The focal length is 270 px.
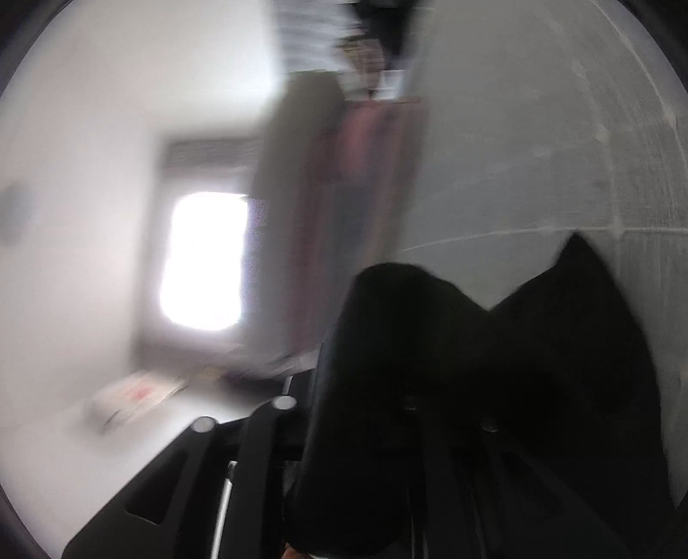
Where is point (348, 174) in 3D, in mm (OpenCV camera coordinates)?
(13, -259, 572)

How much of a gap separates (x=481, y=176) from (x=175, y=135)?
9.549ft

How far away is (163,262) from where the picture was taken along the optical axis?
2276 mm

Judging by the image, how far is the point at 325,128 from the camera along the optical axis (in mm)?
538

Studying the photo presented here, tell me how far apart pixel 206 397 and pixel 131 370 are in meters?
1.02

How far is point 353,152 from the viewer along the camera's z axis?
0.54 m

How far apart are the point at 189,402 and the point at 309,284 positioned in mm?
1985

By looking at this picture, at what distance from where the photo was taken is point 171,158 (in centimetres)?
211.6

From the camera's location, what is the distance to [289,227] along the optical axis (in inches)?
24.66

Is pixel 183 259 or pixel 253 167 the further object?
pixel 183 259

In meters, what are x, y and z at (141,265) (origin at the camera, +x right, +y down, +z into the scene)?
(-2.151, -0.238, 2.222)

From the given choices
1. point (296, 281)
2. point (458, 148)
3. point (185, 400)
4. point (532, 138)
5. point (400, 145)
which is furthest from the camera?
point (185, 400)

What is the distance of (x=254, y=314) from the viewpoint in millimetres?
726

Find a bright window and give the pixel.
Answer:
[201, 262]

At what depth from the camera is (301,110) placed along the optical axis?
0.49 m

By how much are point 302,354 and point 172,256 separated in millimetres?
2195

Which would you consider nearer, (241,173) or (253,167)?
(253,167)

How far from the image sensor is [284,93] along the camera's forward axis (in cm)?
47.0
